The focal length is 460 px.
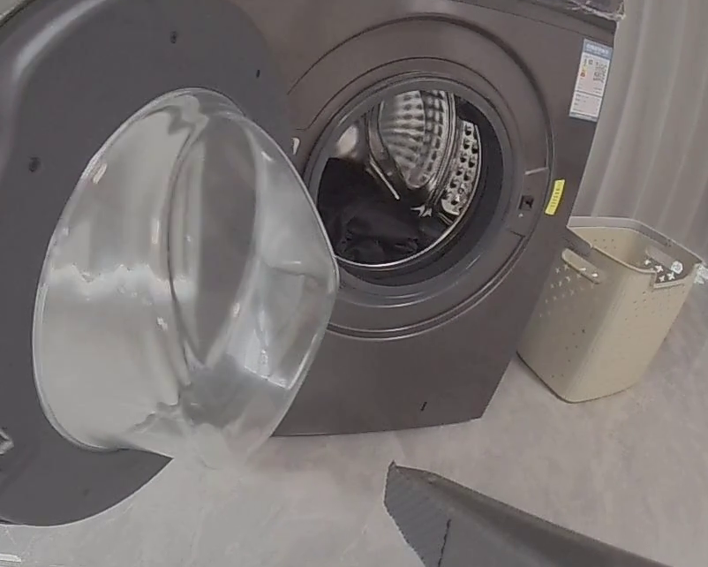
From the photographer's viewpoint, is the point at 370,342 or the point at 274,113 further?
the point at 370,342

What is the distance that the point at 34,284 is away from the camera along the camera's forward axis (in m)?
0.190

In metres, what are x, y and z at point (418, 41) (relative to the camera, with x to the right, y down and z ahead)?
(0.093, -0.282, 0.529)

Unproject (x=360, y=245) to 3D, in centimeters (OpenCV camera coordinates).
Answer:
(1.2, -6.0, 76.6)

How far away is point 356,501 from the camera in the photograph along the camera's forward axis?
74.2 centimetres

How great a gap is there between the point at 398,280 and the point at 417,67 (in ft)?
1.026

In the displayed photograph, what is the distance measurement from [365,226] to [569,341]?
592 millimetres

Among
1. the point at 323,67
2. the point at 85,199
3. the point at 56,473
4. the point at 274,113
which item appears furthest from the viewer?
the point at 323,67

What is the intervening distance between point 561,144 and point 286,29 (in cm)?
43.5

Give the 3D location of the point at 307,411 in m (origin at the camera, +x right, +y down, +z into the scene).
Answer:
(-0.070, 0.215, 0.778)

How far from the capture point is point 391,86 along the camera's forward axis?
1.767ft

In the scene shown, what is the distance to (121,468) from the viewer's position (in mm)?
335

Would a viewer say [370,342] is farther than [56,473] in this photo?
Yes

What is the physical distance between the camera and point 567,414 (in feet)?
3.475

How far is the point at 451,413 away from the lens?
0.908 metres

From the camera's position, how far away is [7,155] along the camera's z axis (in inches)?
5.95

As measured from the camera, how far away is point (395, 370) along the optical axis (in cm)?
79.0

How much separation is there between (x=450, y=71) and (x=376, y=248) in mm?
300

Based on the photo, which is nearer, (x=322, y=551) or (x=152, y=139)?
(x=152, y=139)

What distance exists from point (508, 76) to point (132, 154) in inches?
20.91

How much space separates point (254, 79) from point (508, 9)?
0.373 meters

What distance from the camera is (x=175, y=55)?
245 mm

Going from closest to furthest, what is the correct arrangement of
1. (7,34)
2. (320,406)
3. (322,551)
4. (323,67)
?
(7,34)
(323,67)
(322,551)
(320,406)
